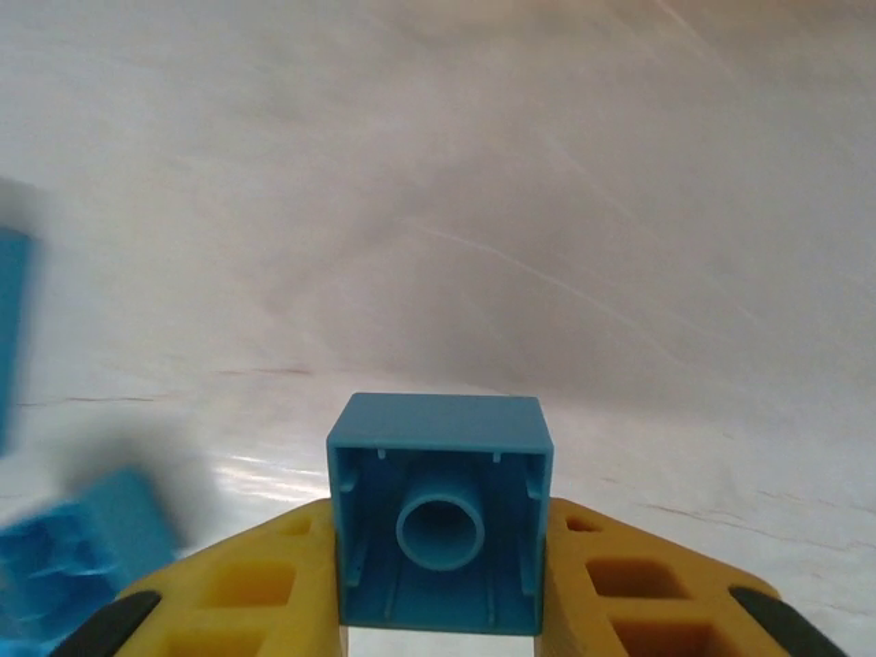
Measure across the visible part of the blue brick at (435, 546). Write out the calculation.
True size ≈ 3.8 cm
Edge pixels: (432, 629), (442, 396)
Size in pixels = √((442 - 432)² + (629 - 396)²) = 233 px
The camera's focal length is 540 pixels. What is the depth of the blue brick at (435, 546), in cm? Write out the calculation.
Distance from the camera = focal length × true size / size in pixels = 540 × 3.8 / 233 = 8.8 cm
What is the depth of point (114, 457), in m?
0.147
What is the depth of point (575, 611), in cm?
6.0
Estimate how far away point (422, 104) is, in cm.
11.9
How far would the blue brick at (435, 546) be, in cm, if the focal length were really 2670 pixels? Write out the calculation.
Distance from the camera = focal length × true size / size in pixels = 2670 × 3.8 / 233 = 43.5 cm
